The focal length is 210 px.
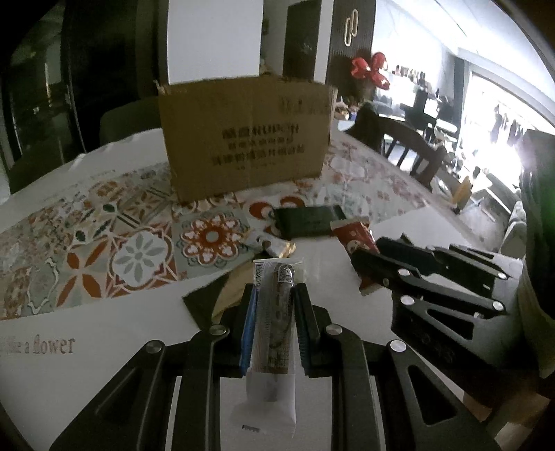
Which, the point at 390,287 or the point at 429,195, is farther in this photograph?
the point at 429,195

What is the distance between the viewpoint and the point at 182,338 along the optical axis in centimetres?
15.1

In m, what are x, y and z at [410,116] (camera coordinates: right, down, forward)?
(2.322, -2.038, 2.672)

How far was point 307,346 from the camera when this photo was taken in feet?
0.24

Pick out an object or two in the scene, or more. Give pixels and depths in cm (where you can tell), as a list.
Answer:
- red packet (357, 243): 16.0 cm
- clear-wrapped snack stick (278, 320)

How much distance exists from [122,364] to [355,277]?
0.24 m

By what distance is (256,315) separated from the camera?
110 mm

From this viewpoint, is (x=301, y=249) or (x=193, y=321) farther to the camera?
(x=301, y=249)

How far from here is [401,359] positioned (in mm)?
56

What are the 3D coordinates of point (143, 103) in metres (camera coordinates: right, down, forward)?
(-0.432, -0.437, 0.503)

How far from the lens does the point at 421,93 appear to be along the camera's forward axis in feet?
7.54

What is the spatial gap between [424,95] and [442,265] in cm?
396.5

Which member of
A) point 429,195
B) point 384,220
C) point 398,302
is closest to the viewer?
point 398,302

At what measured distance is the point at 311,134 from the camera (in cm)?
27.6

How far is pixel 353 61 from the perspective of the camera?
1.80 meters

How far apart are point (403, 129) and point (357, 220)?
22.84 inches

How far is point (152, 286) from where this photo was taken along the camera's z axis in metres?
0.18

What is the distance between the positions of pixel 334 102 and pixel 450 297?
0.28 m
